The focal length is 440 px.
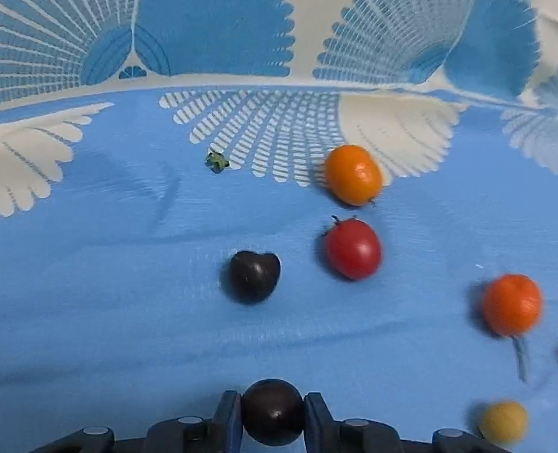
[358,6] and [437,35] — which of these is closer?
[358,6]

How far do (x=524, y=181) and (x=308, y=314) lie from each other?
0.249 m

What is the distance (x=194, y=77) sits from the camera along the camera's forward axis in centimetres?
33.6

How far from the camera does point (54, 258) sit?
21.8 centimetres

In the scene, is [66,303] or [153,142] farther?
[153,142]

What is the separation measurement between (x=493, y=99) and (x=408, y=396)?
366 millimetres

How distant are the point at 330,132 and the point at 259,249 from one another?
125mm

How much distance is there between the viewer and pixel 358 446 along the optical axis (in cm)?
9.3

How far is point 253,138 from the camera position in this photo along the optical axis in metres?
0.302

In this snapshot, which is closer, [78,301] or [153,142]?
[78,301]

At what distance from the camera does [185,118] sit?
299 mm

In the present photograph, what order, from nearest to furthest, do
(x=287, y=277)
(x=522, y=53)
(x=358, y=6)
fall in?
(x=287, y=277), (x=358, y=6), (x=522, y=53)

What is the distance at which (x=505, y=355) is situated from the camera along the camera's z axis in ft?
0.717

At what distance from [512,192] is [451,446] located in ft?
0.972

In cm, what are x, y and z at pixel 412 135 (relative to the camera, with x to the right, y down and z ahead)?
(10.8, -7.7, 34.0)

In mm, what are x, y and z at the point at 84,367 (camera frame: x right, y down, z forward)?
(-93, 64, 182)

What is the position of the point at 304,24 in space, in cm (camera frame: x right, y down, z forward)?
(2.1, -17.3, 34.0)

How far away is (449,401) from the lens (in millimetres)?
197

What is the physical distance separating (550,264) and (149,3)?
356mm

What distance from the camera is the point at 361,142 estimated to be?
32.1 centimetres

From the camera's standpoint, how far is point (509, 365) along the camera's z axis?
0.215 metres

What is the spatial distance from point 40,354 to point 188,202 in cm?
12.3

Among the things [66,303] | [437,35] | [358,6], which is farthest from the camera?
[437,35]
